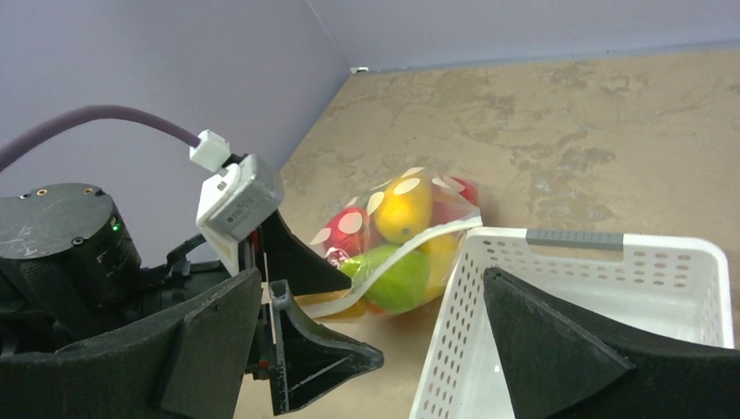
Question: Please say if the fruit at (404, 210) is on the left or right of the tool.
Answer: right

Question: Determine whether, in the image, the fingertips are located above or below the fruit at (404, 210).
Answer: below

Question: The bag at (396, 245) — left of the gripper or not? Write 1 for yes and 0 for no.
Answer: 0

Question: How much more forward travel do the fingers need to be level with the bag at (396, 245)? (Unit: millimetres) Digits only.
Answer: 160

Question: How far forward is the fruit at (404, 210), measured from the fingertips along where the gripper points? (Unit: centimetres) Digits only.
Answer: 19

